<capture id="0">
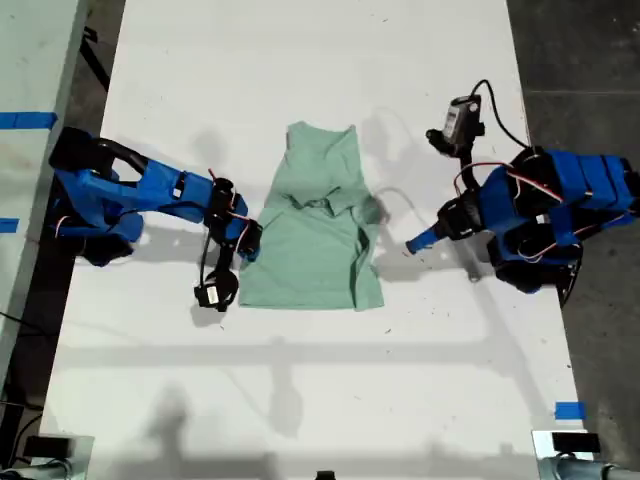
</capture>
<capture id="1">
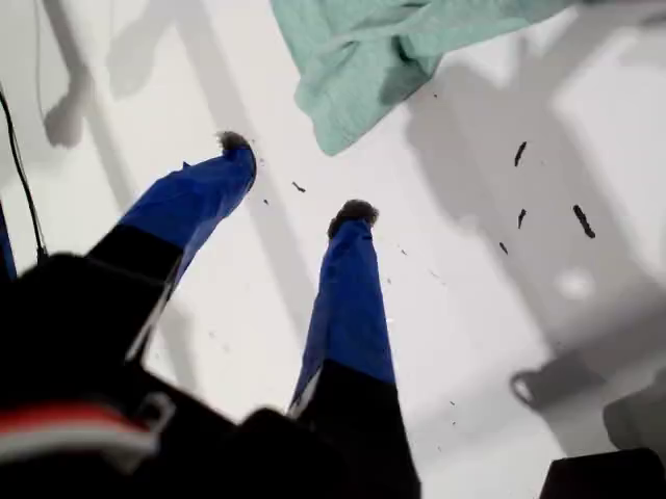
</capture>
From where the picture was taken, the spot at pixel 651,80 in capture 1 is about 19.6 cm away.
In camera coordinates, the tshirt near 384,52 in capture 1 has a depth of 24.6 cm.
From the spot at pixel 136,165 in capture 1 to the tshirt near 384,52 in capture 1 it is 23.4 cm.
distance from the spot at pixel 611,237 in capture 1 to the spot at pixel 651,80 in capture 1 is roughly 6.4 cm
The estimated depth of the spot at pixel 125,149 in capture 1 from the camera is 40.0 cm.
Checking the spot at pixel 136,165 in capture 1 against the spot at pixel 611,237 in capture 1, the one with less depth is the spot at pixel 611,237 in capture 1.
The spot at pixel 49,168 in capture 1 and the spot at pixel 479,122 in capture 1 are 39.9 cm apart.
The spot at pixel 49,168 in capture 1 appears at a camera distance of 47.0 cm.
